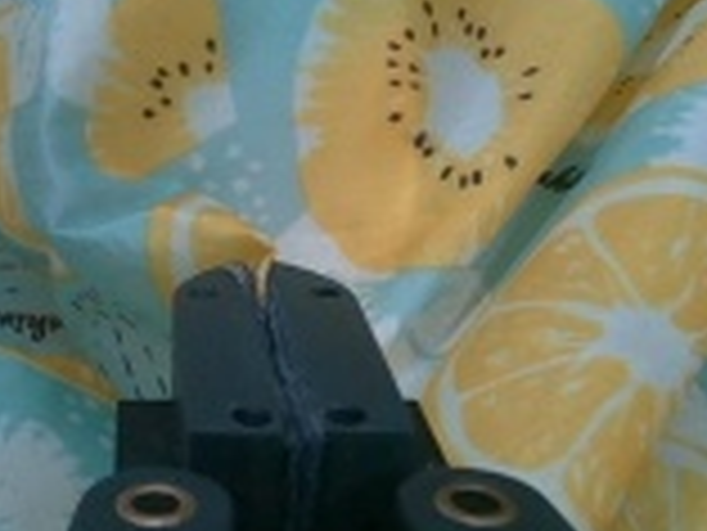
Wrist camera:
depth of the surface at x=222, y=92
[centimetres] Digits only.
15.1

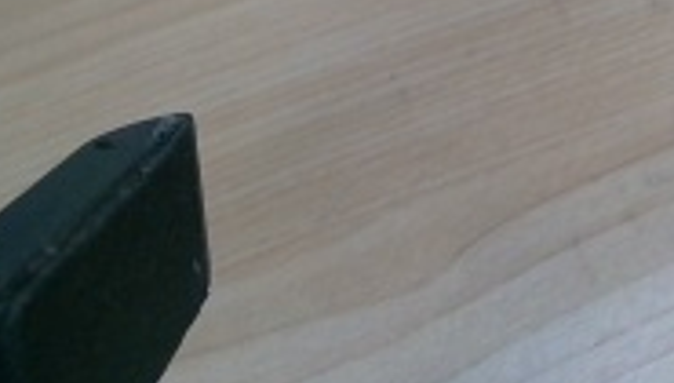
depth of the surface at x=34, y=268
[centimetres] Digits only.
7.1

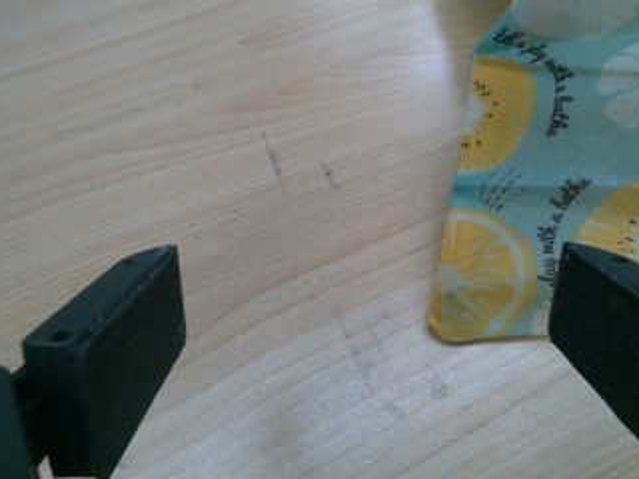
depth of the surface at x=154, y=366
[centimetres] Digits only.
8.4

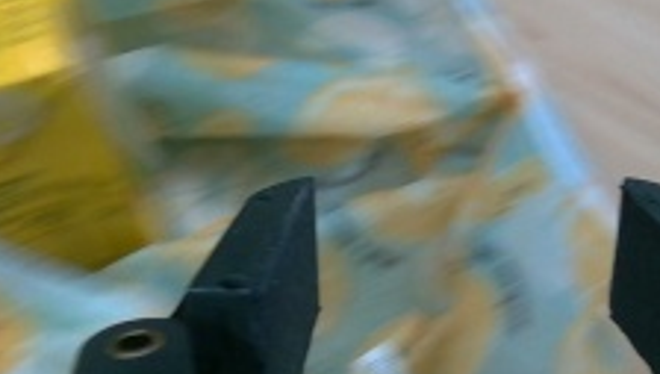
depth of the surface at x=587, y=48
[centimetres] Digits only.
29.9

